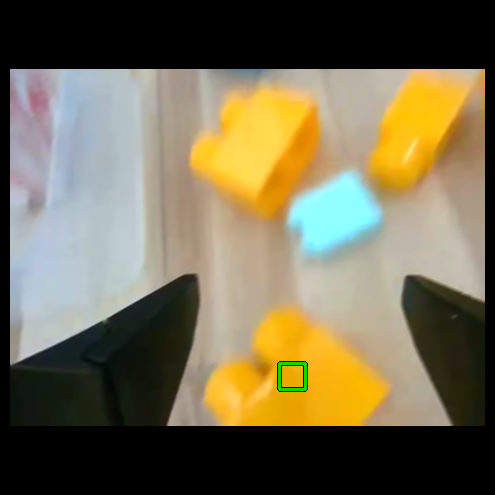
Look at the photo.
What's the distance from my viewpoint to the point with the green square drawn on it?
0.152 m

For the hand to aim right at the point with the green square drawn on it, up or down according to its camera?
Down

